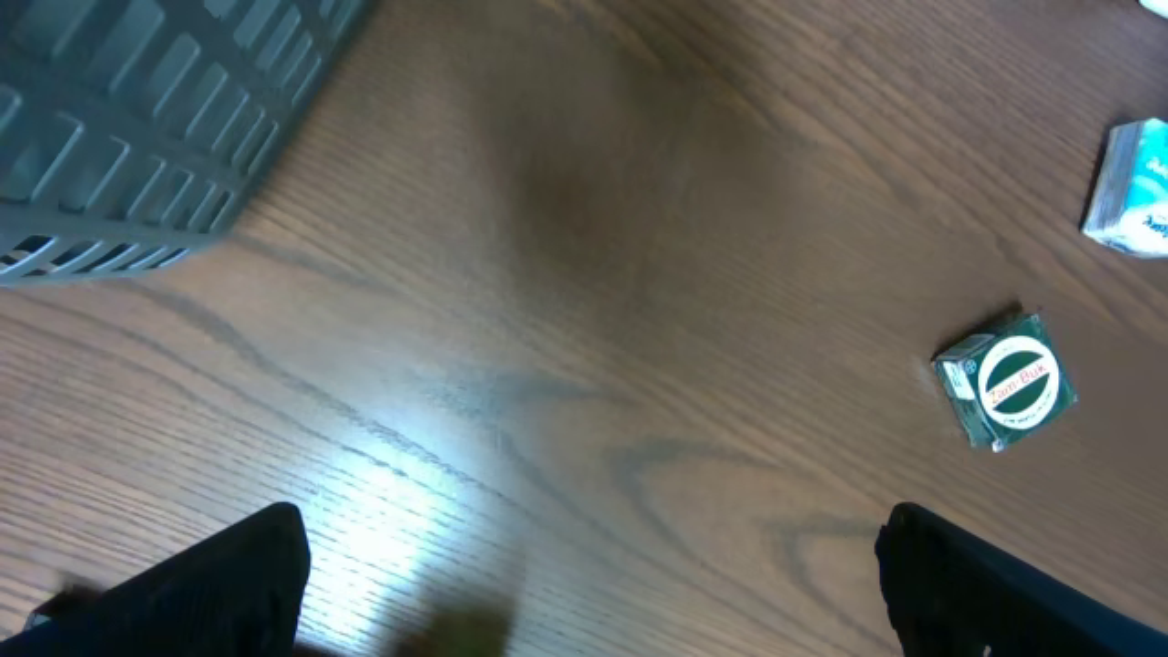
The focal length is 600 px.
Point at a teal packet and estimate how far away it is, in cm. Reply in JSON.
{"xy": [1130, 183], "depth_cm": 36.0}
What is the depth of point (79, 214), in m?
0.178
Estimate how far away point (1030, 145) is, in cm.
37.8
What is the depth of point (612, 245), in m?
0.338
